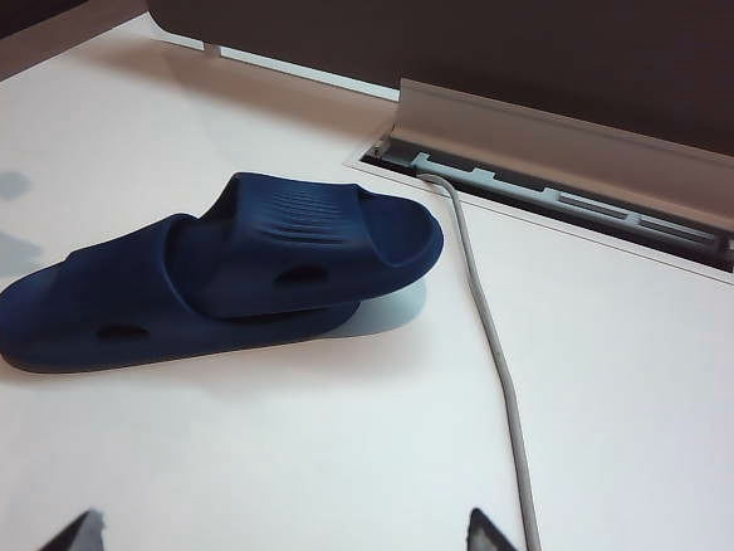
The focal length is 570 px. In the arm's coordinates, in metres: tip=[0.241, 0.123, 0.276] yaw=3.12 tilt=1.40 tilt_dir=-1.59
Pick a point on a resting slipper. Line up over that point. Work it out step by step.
Resting slipper: at (146, 296)
Where the gripper would land: below the picture
Error right in the picture ≈ -0.133 m
Error up in the picture ≈ 0.251 m
Picture right, in the arm's axes = (cos(yaw), sin(yaw)) = (cos(3.12), sin(3.12)) = (-1.000, 0.022)
Picture up, in the arm's axes = (-sin(yaw), cos(yaw)) = (-0.022, -1.000)
Move = error right · picture right + error up · picture up = -0.133 · (-1.000, 0.022) + 0.251 · (-0.022, -1.000) = (0.127, -0.254) m
Goal = tip + move = (0.241, 0.123) + (0.127, -0.254) = (0.368, -0.131) m
Length of the move = √(0.127² + (-0.254)²) = 0.284 m
Lined up before the move (within 0.02 m)? 0.284 ≥ 0.02, so no
